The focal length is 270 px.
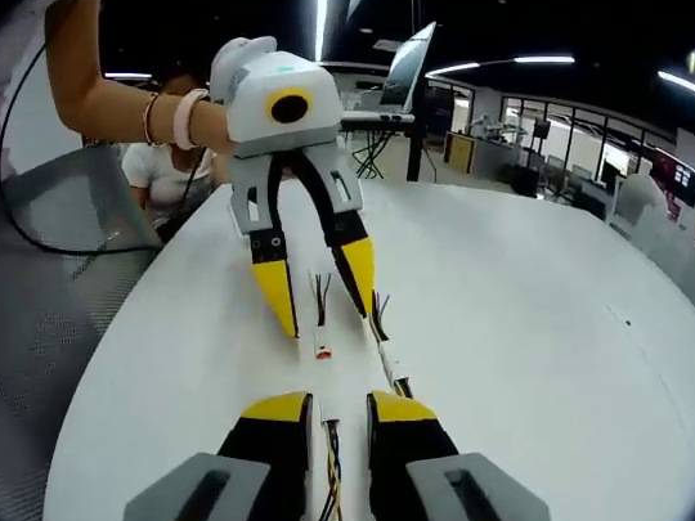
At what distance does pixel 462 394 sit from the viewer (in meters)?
0.156

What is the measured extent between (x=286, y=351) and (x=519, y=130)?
5560mm

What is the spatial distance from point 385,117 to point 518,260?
0.385 meters

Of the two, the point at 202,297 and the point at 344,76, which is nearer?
the point at 202,297

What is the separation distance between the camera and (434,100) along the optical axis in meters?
5.142

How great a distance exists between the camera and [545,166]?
3.930 m

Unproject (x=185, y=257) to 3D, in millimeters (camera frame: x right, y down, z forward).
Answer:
(-190, -5, 278)

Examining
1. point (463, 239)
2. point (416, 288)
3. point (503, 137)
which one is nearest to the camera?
point (416, 288)

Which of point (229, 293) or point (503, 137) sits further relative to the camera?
point (503, 137)

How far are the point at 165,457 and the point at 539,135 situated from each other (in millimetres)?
5249

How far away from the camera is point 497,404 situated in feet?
0.479

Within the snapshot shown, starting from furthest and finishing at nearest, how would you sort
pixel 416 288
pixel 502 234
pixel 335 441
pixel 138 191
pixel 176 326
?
pixel 138 191, pixel 502 234, pixel 416 288, pixel 176 326, pixel 335 441

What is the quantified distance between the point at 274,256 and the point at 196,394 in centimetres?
10.8

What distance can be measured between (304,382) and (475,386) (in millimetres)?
120

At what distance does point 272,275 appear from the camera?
0.551 ft

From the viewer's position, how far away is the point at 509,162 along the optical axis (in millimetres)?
4201

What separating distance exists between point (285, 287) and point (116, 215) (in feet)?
0.847

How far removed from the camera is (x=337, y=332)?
0.202m

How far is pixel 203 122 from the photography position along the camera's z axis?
201 millimetres

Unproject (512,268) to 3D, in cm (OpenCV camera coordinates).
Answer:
(21.8, 0.8, 30.6)

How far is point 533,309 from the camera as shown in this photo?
0.771 ft

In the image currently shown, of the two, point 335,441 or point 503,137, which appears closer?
point 335,441

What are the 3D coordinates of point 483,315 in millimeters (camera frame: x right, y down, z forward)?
(128, 50, 226)
